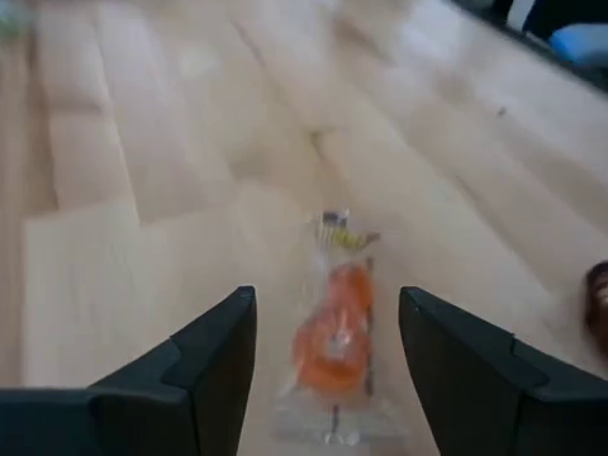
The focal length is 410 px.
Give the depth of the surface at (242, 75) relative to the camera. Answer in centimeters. 24.7
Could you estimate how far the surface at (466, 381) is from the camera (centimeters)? 7.3
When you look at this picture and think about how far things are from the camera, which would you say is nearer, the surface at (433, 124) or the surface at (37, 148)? surface at (37, 148)
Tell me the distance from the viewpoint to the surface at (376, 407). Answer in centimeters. 12.2
